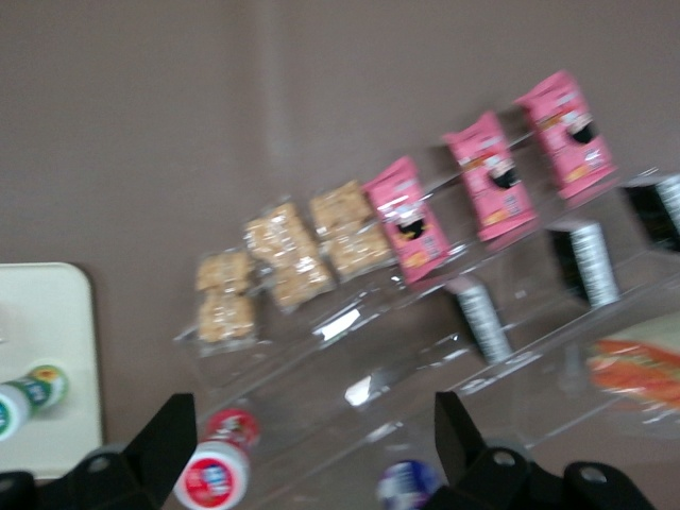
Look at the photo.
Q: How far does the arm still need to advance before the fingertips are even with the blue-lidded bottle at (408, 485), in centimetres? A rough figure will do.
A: approx. 15 centimetres
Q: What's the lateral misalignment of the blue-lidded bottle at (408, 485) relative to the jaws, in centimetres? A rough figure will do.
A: right: 6 centimetres
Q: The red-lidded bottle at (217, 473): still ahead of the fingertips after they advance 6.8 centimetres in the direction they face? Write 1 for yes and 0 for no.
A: 1
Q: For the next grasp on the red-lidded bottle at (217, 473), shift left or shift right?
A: left
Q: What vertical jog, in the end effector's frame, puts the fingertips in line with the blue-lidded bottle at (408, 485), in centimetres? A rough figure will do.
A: down: 15 centimetres
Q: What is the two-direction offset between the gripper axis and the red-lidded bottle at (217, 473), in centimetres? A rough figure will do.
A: left: 10 centimetres / down: 15 centimetres
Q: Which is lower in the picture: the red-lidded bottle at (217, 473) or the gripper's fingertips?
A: the red-lidded bottle at (217, 473)
